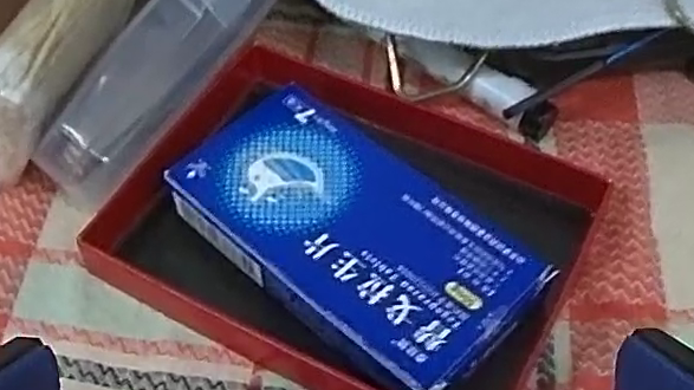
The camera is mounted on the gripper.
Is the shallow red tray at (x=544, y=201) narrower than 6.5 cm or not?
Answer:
no
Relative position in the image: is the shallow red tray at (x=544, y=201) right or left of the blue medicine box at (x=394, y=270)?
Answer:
right
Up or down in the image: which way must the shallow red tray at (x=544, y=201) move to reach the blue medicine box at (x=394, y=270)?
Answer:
down
